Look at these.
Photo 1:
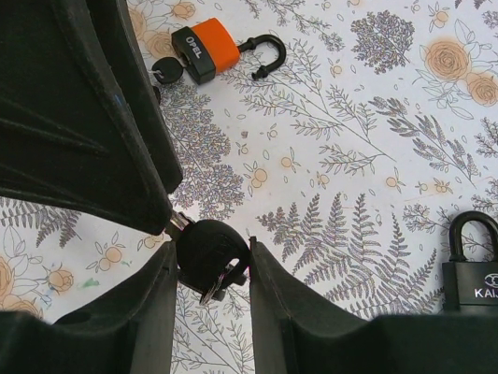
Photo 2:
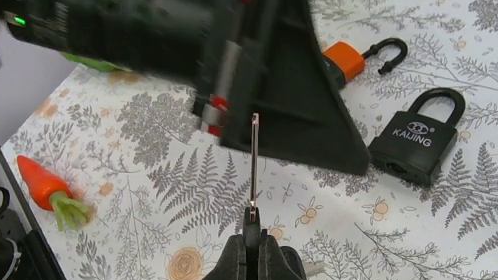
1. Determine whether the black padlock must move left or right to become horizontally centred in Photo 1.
left
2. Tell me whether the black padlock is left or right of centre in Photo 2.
right
